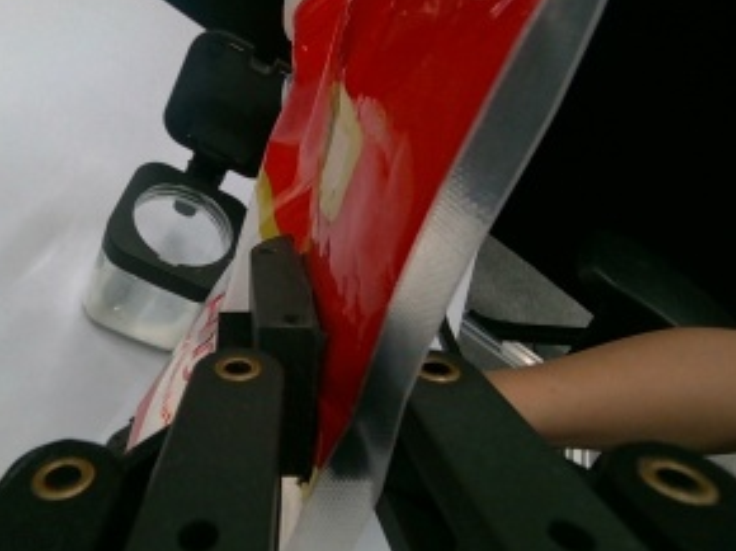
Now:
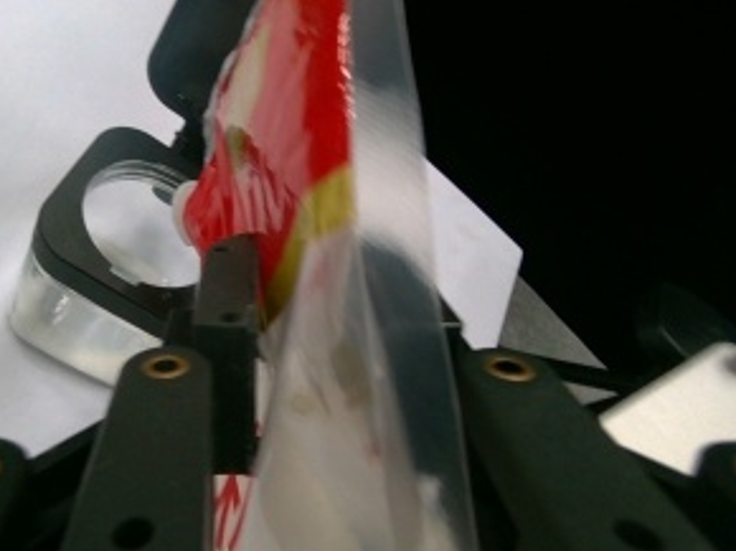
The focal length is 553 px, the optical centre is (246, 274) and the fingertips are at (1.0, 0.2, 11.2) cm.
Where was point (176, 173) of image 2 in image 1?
[193, 190]
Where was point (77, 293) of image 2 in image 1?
[137, 277]
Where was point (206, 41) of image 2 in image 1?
[202, 97]
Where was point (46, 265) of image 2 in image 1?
[115, 259]
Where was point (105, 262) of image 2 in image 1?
[154, 253]
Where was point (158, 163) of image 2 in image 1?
[179, 184]
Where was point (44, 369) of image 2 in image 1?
[113, 342]
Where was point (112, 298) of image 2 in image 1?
[164, 278]
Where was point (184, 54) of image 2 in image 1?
[186, 106]
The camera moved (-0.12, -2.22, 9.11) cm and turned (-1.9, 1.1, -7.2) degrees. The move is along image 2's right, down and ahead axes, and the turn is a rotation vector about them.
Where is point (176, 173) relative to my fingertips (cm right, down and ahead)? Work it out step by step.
Match in image 1: (193, 190)
Lens distortion: small
Without the rotation = (193, 190) rotated by (1.9, -1.1, 7.2) degrees = (194, 164)
Disparity in x = 194 - 176 = 18 px
Pixels from centre = 194 - 246 = -52 px
Depth = (focal length · move right - pixels from centre · move ahead) / disparity = (553 · (-0.12) - (-52) · 9.11) / 18 = (-66.36 - (-473.72)) / 18 = 407.36 / 18 = 22.6 cm
Right of the camera = (x - centre x) · depth / focal length = (176 - 246) · 22.6 / 553 = -2.9 cm
Down from the camera = (y - centre y) · depth / focal length = (173 - 274) · 22.6 / 553 = -4.1 cm
Offset = (right, down, depth) - fingertips = (-2.9, -4.1, 22.6) - (1.0, 0.2, 11.2) = (-3.9, -4.3, 11.4) cm
Is that point where the fingertips would close? no
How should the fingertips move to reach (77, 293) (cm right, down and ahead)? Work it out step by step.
Match in image 1: (137, 277)
Lens distortion: small
Without the rotation = (137, 277) rotated by (1.9, -1.1, 7.2) degrees = (128, 244)
Disparity in x = 128 - 77 = 51 px
Pixels from centre = 128 - 246 = -118 px
Depth = (focal length · move right - pixels from centre · move ahead) / disparity = (553 · (-0.12) - (-118) · 9.11) / 51 = (-66.36 - (-1074.98)) / 51 = 1008.62 / 51 = 19.8 cm
Right of the camera = (x - centre x) · depth / focal length = (77 - 246) · 19.8 / 553 = -6.1 cm
Down from the camera = (y - centre y) · depth / focal length = (293 - 274) · 19.8 / 553 = 0.7 cm
Offset = (right, down, depth) - fingertips = (-6.1, 0.7, 19.8) - (1.0, 0.2, 11.2) = (-7.1, 0.5, 8.6) cm
Is that point where the fingertips would close? no
